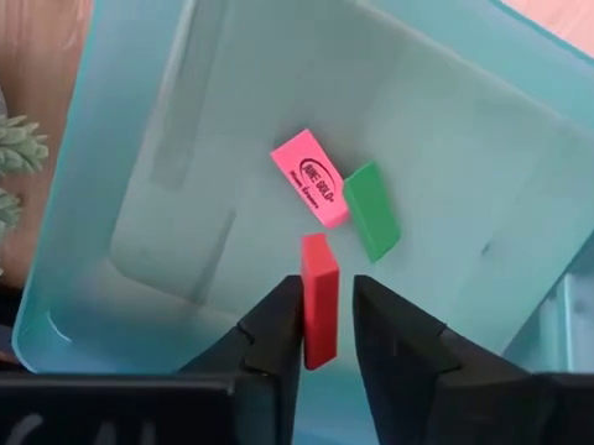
### Let's figure out how wide the pink eraser at pixel [301, 160] is.
I'd put it at 21 mm.

### Measure the straight-line distance from the pink eraser at pixel [301, 160] to the green eraser at pixel [364, 192].
About 34 mm apart.

### Give the depth of the pink eraser at pixel [301, 160] relative to the camera.
Depth: 186 mm.

